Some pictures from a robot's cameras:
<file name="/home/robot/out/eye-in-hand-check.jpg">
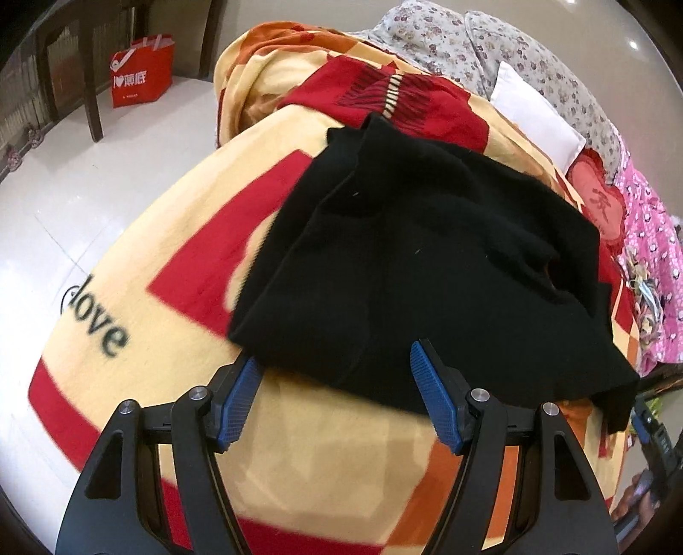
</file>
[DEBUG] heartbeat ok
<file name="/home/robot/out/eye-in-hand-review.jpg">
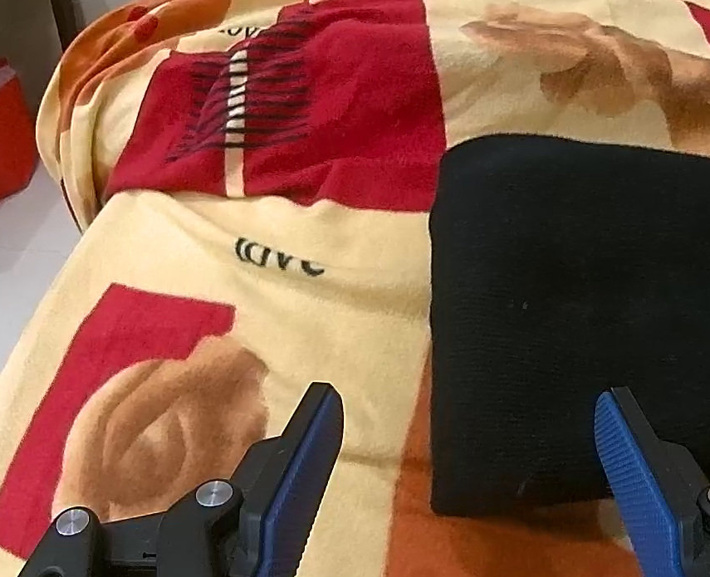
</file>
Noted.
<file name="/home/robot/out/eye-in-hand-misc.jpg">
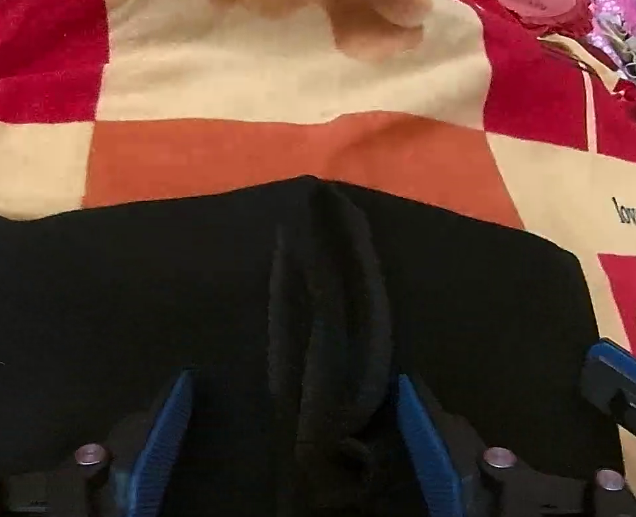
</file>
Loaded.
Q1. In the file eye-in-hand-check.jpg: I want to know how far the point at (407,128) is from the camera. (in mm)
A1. 243mm

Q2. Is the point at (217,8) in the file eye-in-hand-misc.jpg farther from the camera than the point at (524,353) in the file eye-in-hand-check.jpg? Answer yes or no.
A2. yes

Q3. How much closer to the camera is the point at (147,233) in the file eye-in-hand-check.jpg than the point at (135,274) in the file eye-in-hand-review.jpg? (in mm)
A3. 146mm

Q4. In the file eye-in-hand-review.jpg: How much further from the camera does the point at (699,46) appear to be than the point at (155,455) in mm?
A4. 121mm

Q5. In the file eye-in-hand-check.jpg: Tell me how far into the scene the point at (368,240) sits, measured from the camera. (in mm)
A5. 148mm

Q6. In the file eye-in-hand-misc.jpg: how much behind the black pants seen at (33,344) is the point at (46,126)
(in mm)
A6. 60mm

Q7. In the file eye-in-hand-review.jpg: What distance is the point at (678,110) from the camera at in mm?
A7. 246mm

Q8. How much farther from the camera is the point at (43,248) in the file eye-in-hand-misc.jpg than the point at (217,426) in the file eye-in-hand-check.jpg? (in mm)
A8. 56mm

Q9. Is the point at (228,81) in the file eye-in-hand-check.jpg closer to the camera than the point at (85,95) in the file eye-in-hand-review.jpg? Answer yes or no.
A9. yes

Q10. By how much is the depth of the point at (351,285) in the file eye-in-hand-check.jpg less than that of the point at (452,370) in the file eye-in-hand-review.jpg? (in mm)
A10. 22mm

